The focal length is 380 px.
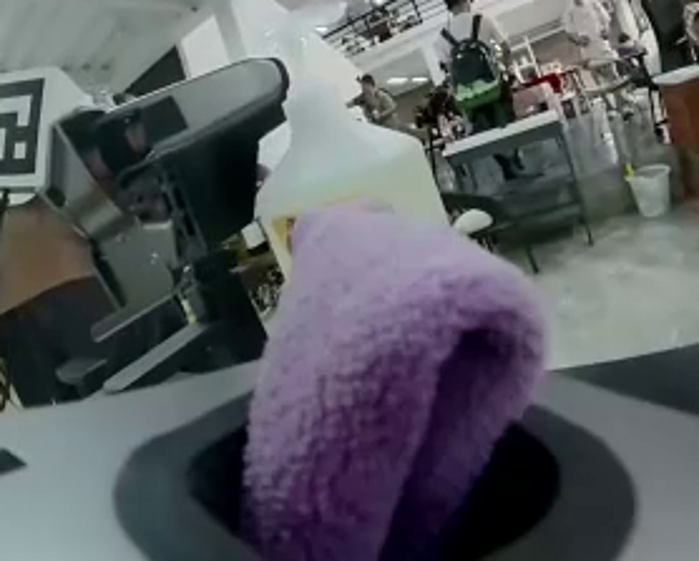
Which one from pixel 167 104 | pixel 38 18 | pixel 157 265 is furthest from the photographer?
pixel 38 18

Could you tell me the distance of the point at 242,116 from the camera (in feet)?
0.588

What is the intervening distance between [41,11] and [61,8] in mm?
172

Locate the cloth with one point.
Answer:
(385, 376)

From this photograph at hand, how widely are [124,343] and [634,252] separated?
2.284m

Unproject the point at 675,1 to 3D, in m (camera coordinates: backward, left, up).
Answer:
(-1.368, -1.966, 1.515)

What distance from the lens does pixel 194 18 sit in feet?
9.441

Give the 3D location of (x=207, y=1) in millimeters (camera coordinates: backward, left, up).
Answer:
(-2641, 1329, 2355)

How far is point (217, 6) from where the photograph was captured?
2.625 m

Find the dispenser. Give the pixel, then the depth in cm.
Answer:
[323, 162], 19.3 cm

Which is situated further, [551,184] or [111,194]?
[551,184]

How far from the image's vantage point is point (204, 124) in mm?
175

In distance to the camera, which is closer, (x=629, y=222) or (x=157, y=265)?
(x=157, y=265)

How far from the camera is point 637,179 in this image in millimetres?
1795

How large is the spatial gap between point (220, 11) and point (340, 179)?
11.434 feet

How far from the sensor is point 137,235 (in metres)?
0.192

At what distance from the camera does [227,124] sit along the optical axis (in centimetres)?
17.9

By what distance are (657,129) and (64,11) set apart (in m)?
4.937

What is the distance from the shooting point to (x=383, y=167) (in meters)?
0.187
